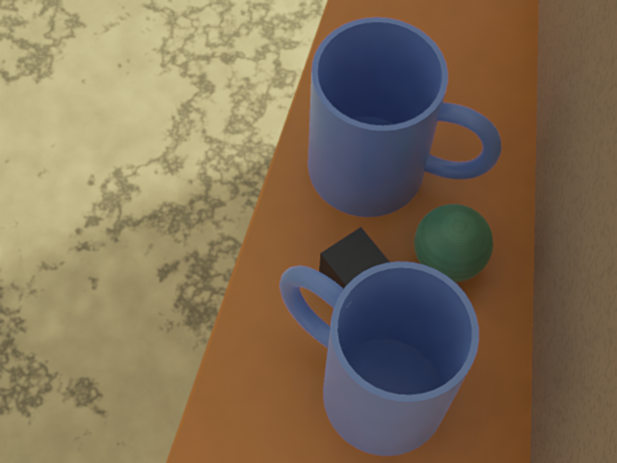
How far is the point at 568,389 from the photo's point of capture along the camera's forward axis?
45.0cm

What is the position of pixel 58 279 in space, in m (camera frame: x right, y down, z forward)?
(-0.369, 0.070, 1.460)

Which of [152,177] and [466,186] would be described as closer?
[466,186]

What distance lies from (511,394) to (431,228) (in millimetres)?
98

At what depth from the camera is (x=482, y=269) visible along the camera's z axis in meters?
0.536

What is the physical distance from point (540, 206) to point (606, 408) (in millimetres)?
194

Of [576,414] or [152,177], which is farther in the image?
[152,177]

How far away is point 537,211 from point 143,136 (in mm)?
1085

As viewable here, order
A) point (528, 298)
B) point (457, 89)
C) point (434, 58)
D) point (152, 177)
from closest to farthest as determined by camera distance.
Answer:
point (434, 58), point (528, 298), point (457, 89), point (152, 177)

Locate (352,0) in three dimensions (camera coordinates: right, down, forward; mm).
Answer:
(28, -149, 639)

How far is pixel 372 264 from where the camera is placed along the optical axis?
20.79 inches

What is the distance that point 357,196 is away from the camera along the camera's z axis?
0.550m

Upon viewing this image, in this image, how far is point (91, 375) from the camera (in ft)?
4.585

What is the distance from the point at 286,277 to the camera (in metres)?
0.474

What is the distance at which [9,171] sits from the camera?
1.537 metres

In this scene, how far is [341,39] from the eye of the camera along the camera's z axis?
51.7cm

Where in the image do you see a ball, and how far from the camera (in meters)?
[454, 241], 0.520 meters

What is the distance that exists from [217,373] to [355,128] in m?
0.151
